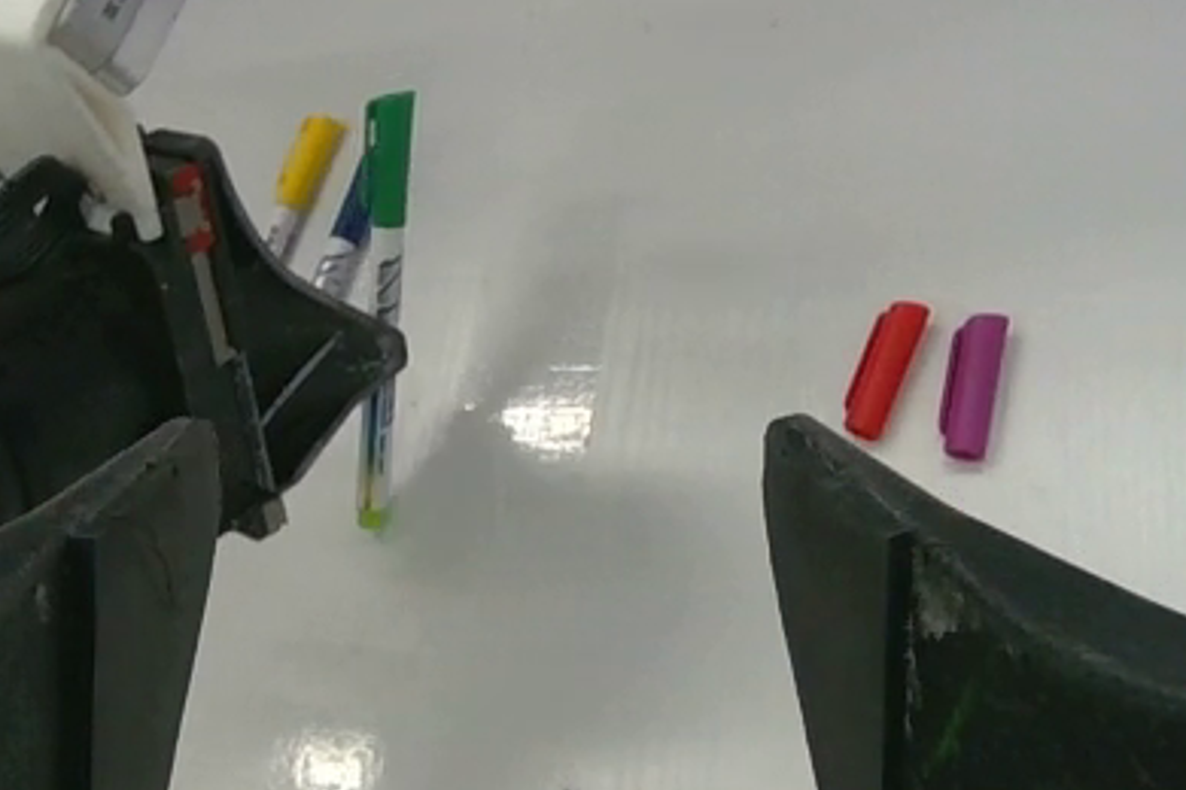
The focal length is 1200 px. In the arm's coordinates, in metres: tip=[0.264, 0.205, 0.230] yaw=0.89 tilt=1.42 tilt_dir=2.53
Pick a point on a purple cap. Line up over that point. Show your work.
Purple cap: pixel (968, 408)
Going straight down, the gripper lands at: (810, 733)
Offset right in the image ≈ 0.055 m
Offset up in the image ≈ 0.081 m
Image right, in the arm's axes = (cos(yaw), sin(yaw)) = (cos(0.89), sin(0.89)) = (0.629, 0.777)
Image up, in the arm's axes = (-sin(yaw), cos(yaw)) = (-0.777, 0.629)
Move = offset right * image right + offset up * image up = 0.055 * (0.629, 0.777) + 0.081 * (-0.777, 0.629) = (-0.028, 0.094) m
Goal = tip + move = (0.264, 0.205) + (-0.028, 0.094) = (0.236, 0.299) m
Length of the move = sqrt((-0.028)^2 + 0.094^2) = 0.098 m
Already lined up (within 0.02 m)? 0.098 >= 0.02, so no
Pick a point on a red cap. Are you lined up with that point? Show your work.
Red cap: pixel (898, 329)
Going straight down, the gripper lands at: (810, 733)
Offset right in the image ≈ 0.041 m
Offset up in the image ≈ 0.108 m
Image right, in the arm's axes = (cos(yaw), sin(yaw)) = (cos(0.89), sin(0.89)) = (0.629, 0.777)
Image up, in the arm's axes = (-sin(yaw), cos(yaw)) = (-0.777, 0.629)
Move = offset right * image right + offset up * image up = 0.041 * (0.629, 0.777) + 0.108 * (-0.777, 0.629) = (-0.058, 0.100) m
Goal = tip + move = (0.264, 0.205) + (-0.058, 0.100) = (0.206, 0.305) m
Length of the move = sqrt((-0.058)^2 + 0.100^2) = 0.116 m
Lined up (within 0.02 m)? 0.116 >= 0.02, so no
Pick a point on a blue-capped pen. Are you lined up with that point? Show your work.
Blue-capped pen: pixel (339, 262)
Going straight down, the gripper lands at: (810, 733)
Offset right in the image ≈ -0.147 m
Offset up in the image ≈ 0.175 m
Image right, in the arm's axes = (cos(yaw), sin(yaw)) = (cos(0.89), sin(0.89)) = (0.629, 0.777)
Image up, in the arm's axes = (-sin(yaw), cos(yaw)) = (-0.777, 0.629)
Move = offset right * image right + offset up * image up = -0.147 * (0.629, 0.777) + 0.175 * (-0.777, 0.629) = (-0.228, -0.004) m
Goal = tip + move = (0.264, 0.205) + (-0.228, -0.004) = (0.036, 0.201) m
Length of the move = sqrt((-0.228)^2 + (-0.004)^2) = 0.228 m
Lined up (within 0.02 m)? 0.228 >= 0.02, so no
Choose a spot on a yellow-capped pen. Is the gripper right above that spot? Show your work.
Yellow-capped pen: pixel (305, 171)
Going straight down, the gripper lands at: (810, 733)
Offset right in the image ≈ -0.163 m
Offset up in the image ≈ 0.218 m
Image right, in the arm's axes = (cos(yaw), sin(yaw)) = (cos(0.89), sin(0.89)) = (0.629, 0.777)
Image up, in the arm's axes = (-sin(yaw), cos(yaw)) = (-0.777, 0.629)
Move = offset right * image right + offset up * image up = -0.163 * (0.629, 0.777) + 0.218 * (-0.777, 0.629) = (-0.272, 0.010) m
Goal = tip + move = (0.264, 0.205) + (-0.272, 0.010) = (-0.008, 0.215) m
Length of the move = sqrt((-0.272)^2 + 0.010^2) = 0.272 m
Lined up (within 0.02 m)? 0.272 >= 0.02, so no
